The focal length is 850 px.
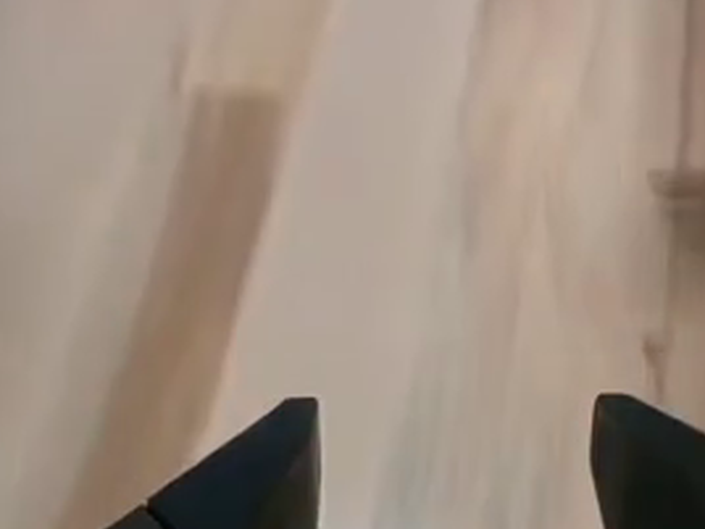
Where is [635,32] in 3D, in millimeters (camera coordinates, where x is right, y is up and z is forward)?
(72, 59, 215)

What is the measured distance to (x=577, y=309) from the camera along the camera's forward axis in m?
0.187

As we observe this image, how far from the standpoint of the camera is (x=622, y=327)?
0.599 feet

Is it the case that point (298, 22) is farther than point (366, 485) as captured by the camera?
Yes

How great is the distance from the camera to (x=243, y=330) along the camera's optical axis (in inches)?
8.06

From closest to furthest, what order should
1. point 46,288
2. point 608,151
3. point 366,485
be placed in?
point 366,485 < point 608,151 < point 46,288

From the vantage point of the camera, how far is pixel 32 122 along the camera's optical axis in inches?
9.90

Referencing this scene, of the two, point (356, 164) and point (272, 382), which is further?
point (356, 164)

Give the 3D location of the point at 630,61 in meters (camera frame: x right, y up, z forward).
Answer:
(0.069, 0.050, 0.212)

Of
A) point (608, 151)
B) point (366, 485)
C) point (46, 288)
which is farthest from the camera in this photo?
point (46, 288)

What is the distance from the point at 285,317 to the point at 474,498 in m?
0.062

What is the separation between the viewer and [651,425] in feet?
0.304

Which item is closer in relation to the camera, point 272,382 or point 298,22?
point 272,382

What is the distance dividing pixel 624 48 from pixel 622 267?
0.061 m

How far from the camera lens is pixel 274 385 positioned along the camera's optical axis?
19.7cm

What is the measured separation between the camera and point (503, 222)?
20.1cm

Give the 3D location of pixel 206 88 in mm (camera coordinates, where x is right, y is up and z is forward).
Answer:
(-41, 49, 241)

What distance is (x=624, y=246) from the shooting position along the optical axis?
19.1cm

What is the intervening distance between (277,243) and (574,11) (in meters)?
0.098

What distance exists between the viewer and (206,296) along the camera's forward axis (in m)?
0.212

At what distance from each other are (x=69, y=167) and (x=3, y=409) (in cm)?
7.0

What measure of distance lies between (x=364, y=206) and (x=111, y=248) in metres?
0.068

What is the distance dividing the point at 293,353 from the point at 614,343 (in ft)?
0.237
